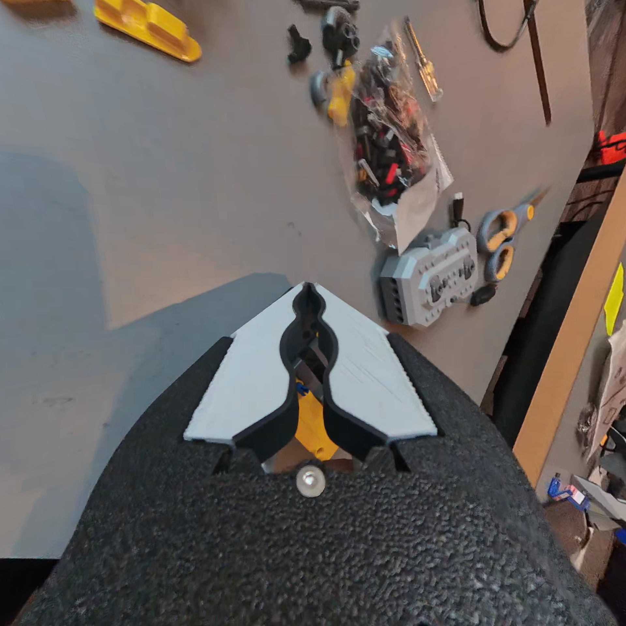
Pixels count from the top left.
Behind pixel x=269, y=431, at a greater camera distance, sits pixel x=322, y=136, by 10.5cm.
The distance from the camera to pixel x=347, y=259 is 19.9cm.
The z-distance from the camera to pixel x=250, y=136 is 14.7cm.
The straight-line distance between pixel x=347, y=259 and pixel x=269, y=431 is 15.4cm.
